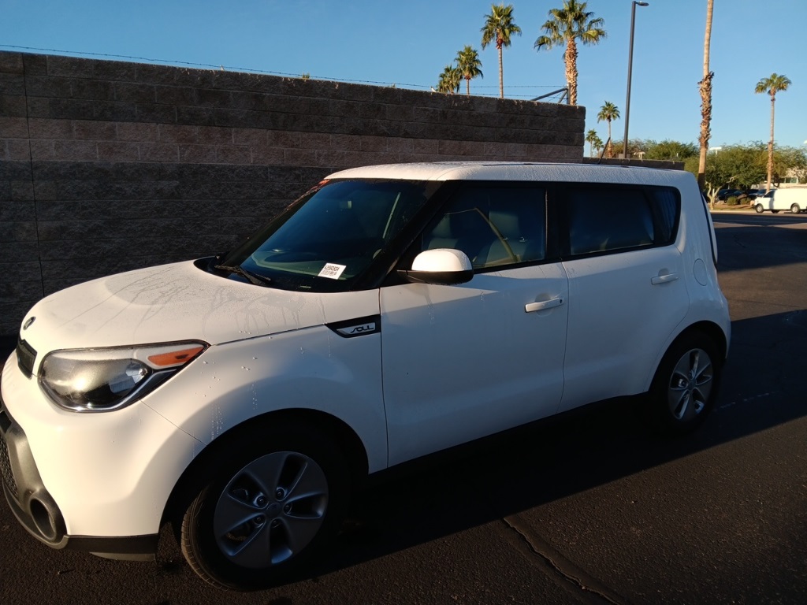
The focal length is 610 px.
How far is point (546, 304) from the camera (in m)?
2.776
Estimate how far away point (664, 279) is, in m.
3.252
